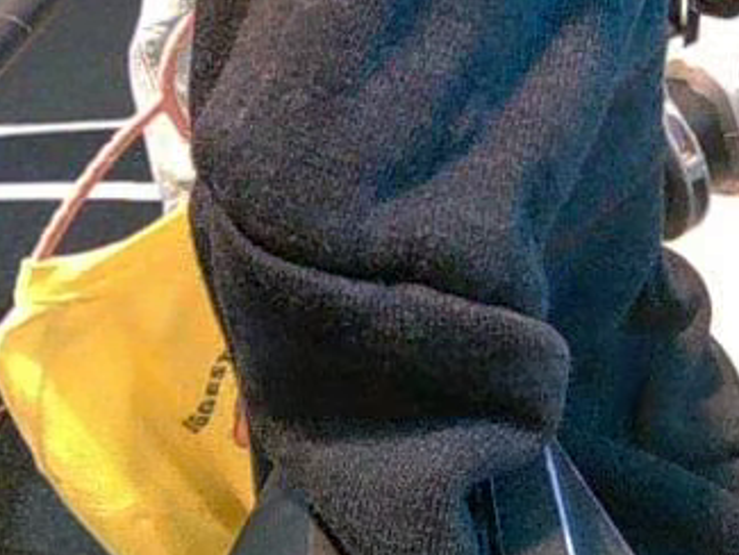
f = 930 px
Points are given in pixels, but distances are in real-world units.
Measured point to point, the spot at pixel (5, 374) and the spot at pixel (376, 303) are 44 centimeters apart.
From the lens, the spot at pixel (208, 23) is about 9 centimeters away.
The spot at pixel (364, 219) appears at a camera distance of 7 centimeters.
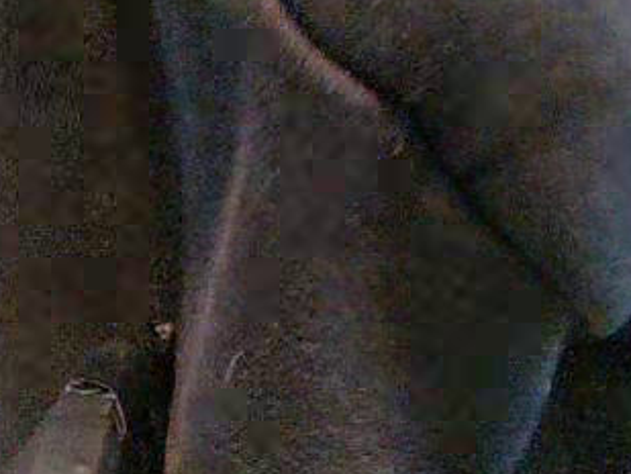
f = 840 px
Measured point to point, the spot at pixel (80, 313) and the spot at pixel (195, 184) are 5 centimeters apart.
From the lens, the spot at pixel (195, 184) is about 7 centimeters away.
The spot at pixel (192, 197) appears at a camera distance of 8 centimeters.
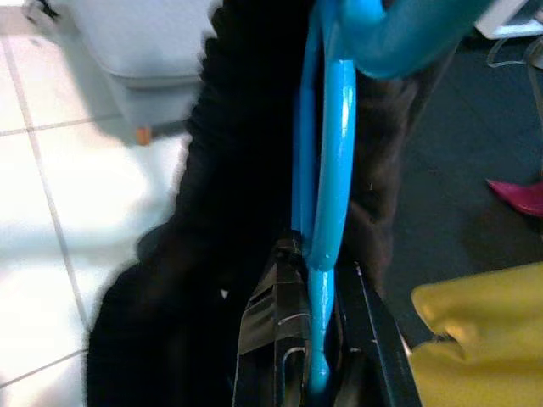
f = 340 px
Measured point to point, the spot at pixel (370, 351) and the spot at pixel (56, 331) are 72 centimeters apart.
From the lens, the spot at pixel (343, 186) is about 6 centimeters away.
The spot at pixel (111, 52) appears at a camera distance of 57 centimeters.
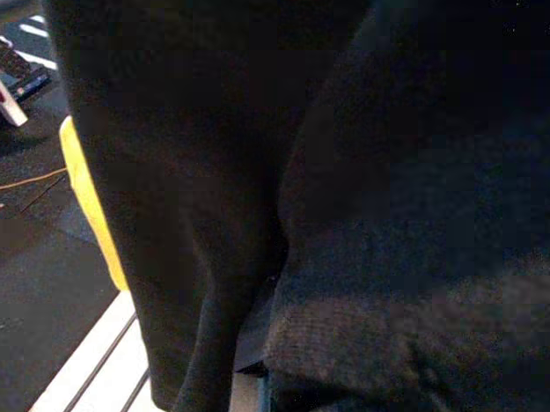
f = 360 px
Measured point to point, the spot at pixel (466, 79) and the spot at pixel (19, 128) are 133 centimeters apart.
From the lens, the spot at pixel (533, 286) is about 7 centimeters away.
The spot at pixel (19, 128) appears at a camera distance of 109 centimeters.
